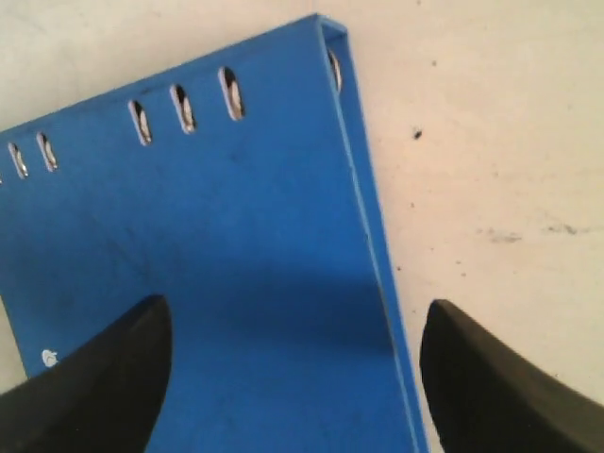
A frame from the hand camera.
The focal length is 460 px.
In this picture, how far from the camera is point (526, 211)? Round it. The range from the camera to point (526, 211) is 5in.
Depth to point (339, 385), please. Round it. Measured from the camera, point (339, 385) is 6in away.
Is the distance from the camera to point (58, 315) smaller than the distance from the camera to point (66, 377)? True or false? False
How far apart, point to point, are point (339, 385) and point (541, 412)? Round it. A string stretched from point (339, 385) to point (541, 412) would measure 3in.
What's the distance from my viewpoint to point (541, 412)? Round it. The distance from the camera to point (541, 412) is 3in.
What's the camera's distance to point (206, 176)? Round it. Point (206, 176) is at a depth of 6in.
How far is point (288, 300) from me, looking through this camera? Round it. The range from the camera to point (288, 300) is 6in.
